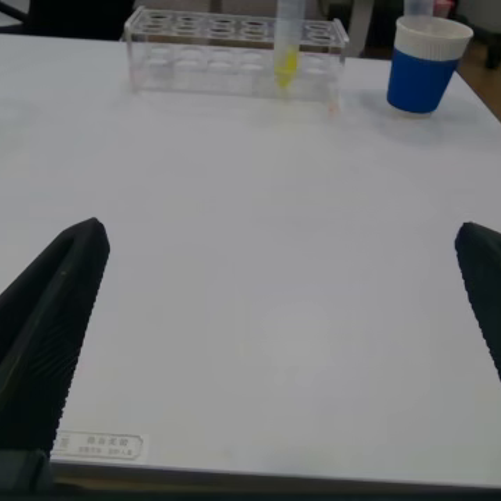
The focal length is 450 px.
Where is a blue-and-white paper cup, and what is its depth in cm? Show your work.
Pixel: (433, 39)
Opposite edges: (393, 61), (455, 69)
Size in the image = sqrt((455 - 393)^2 + (69 - 61)^2) = 63 px
True size ≈ 6.4 cm
Distance from the camera = focal length * true size / size in the image = 450 * 6.4 / 63 = 45.7 cm
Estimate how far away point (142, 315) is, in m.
0.282
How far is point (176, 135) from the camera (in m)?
0.452
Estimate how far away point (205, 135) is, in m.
0.455
